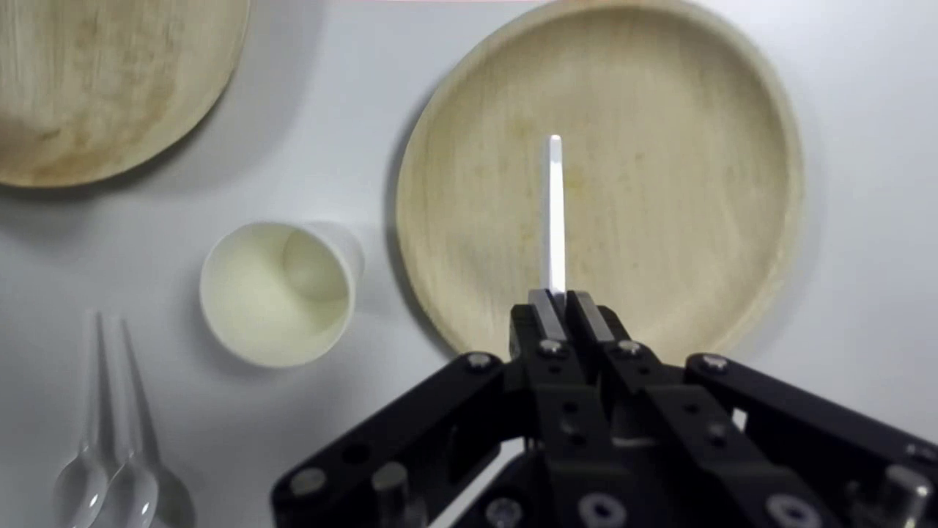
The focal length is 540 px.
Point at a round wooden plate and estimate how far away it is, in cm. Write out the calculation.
Pixel: (631, 147)
Edges: (400, 166), (803, 189)
Apparent size = √((803 − 400)² + (189 − 166)²) = 404 px
True size ≈ 24.1 cm
Depth = focal length × true size / apparent size = 540 × 24.1 / 404 = 32.2 cm
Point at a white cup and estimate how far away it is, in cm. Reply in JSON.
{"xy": [275, 293], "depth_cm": 34.7}
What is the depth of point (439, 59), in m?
0.33
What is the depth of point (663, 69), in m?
0.32
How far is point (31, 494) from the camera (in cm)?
38.9
